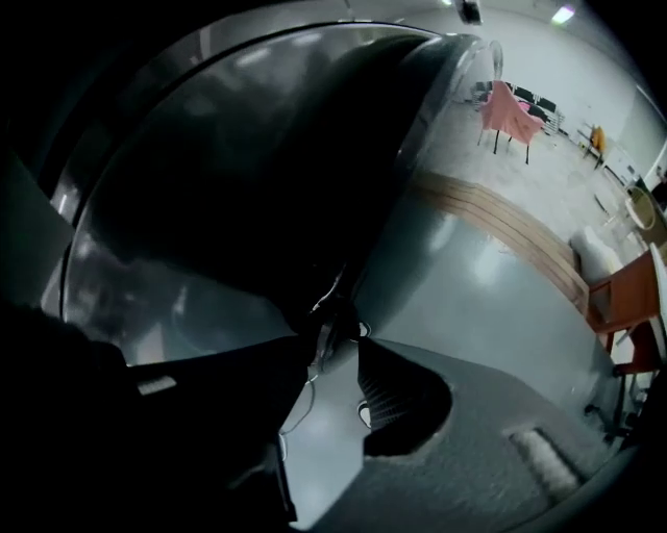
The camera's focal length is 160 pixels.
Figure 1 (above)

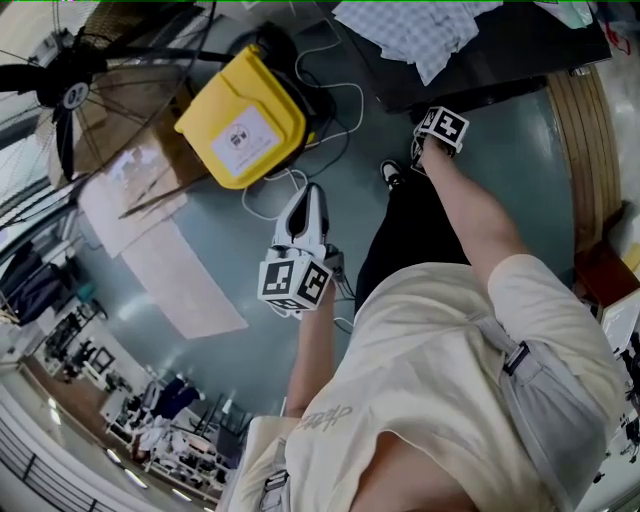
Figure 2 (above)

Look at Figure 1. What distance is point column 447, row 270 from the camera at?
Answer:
59.9 cm, roughly.
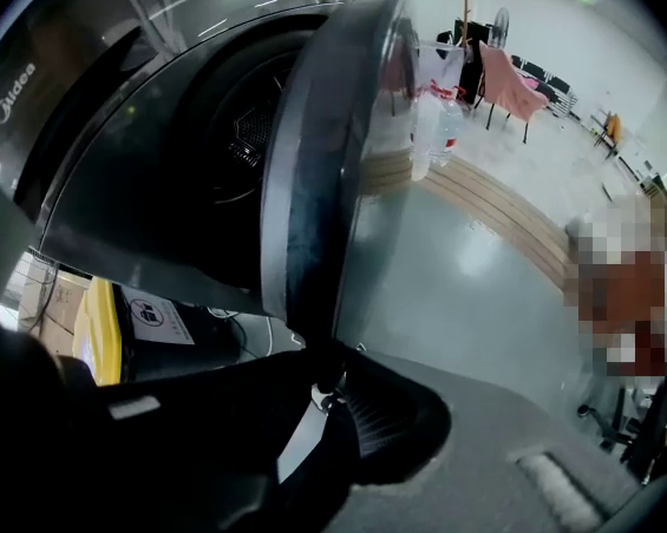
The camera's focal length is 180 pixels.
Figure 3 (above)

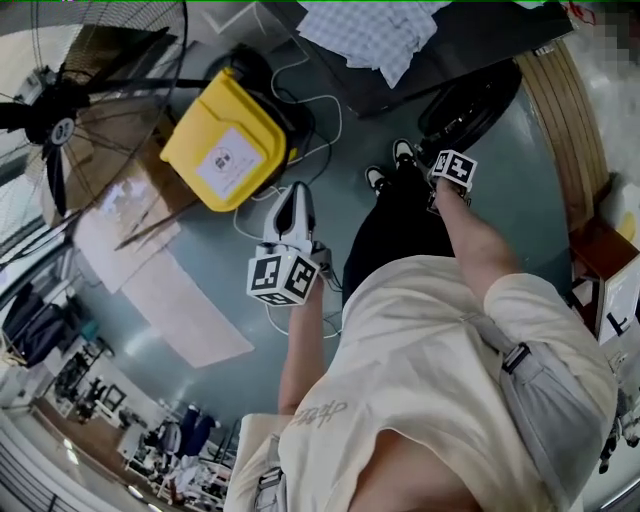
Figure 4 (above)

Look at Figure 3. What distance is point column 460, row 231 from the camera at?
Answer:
I'd say 71.8 cm.
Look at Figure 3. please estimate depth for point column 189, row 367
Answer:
Maybe 41.4 cm.
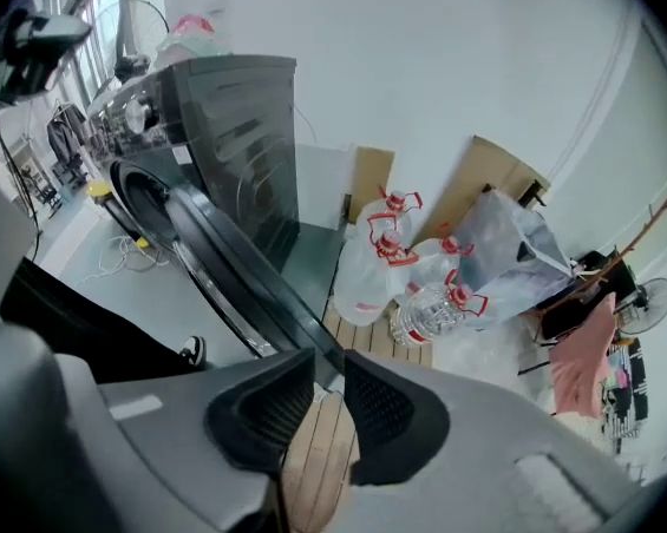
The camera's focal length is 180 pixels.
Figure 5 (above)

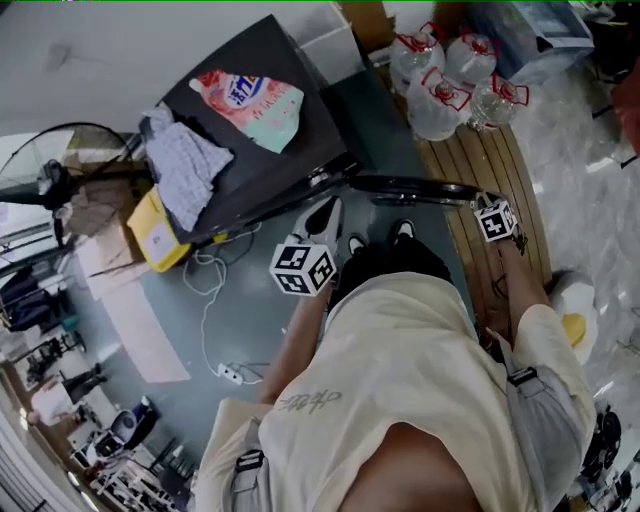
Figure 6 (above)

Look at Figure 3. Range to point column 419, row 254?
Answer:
69.4 cm, roughly.
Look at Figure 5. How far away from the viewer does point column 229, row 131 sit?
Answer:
The depth is 29.0 cm.
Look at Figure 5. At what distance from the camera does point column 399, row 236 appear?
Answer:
Looks like 53.1 cm.
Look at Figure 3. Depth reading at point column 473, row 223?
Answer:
It's roughly 73.2 cm from the lens.
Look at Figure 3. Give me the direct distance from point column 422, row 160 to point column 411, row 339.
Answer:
85.5 cm or so.
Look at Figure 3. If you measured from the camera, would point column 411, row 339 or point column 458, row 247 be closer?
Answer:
Point column 411, row 339 is the nearer one.
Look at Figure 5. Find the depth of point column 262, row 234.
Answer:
The camera is 59.6 cm from point column 262, row 234.
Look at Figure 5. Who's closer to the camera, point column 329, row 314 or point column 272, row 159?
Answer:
Point column 272, row 159, I think.
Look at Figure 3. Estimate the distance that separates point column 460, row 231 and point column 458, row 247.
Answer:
Roughly 9.1 cm in a straight line.
